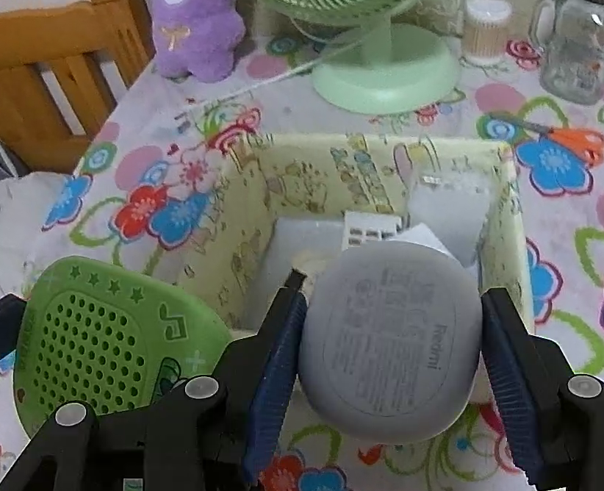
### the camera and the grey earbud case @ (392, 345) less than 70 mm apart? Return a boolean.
false

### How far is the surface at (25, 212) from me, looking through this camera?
564 mm

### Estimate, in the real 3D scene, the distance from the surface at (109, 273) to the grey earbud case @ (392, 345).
89 mm

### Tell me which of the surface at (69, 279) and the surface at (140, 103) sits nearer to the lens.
the surface at (69, 279)

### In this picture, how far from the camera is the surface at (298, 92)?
506 mm

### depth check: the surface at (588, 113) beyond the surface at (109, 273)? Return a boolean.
true

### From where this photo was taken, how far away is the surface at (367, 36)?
452 mm

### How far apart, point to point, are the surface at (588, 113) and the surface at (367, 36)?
264 mm

